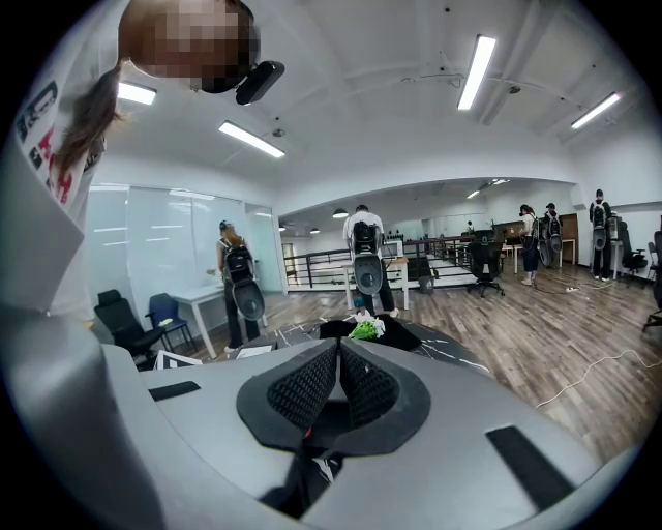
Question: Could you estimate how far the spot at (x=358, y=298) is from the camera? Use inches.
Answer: 104.5

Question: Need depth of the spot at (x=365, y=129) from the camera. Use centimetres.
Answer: 279.2

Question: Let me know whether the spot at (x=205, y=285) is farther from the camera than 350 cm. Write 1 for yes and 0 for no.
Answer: 0

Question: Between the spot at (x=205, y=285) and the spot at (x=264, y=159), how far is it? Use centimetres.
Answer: 315.6

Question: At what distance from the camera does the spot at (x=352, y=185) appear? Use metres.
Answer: 3.150

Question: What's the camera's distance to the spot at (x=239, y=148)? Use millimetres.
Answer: 2588

